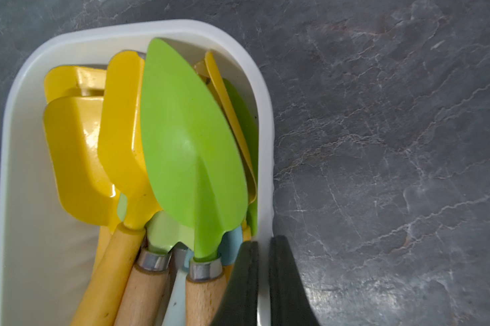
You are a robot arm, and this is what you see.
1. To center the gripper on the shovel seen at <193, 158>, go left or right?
left
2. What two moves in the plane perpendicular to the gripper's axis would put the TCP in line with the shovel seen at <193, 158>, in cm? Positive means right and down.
(-3.6, -2.6)
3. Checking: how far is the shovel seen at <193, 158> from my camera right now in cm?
11.3
